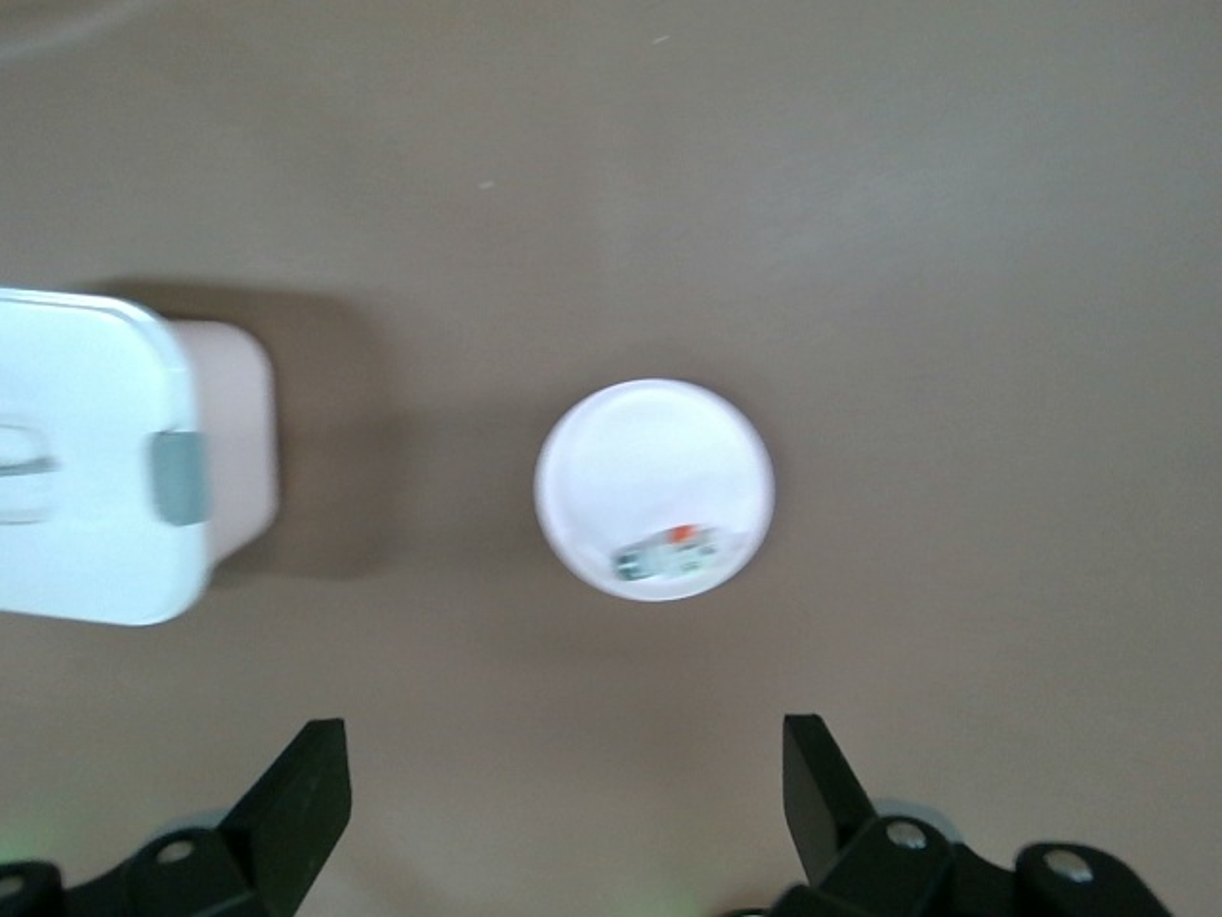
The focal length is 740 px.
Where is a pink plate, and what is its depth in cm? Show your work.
Pixel: (653, 490)
Opposite edges: (535, 490), (774, 490)
Size in pixels = 774 - 535 = 239 px
Real size ≈ 19.3 cm
Distance = focal length · real size / size in pixels = 740 · 19.3 / 239 = 59.8 cm
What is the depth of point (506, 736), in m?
0.690
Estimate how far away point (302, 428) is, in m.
0.652
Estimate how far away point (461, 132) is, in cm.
57.5
